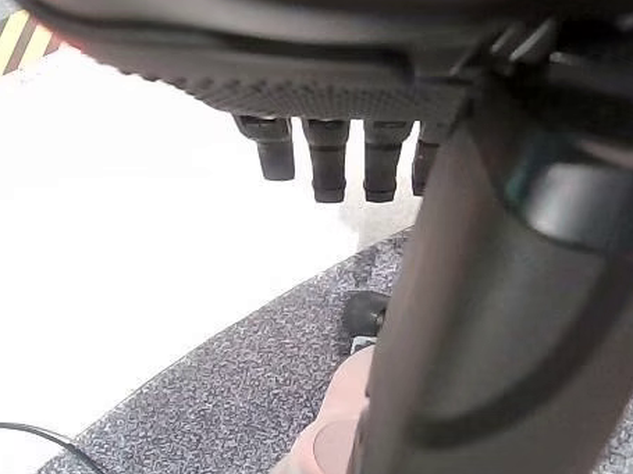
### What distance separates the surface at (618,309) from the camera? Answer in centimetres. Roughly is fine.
7cm

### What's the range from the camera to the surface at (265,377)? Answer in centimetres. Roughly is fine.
52cm

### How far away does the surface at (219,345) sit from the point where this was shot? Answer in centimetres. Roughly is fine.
53cm

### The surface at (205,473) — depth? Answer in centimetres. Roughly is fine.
52cm

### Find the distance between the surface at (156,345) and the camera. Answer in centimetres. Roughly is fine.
54cm

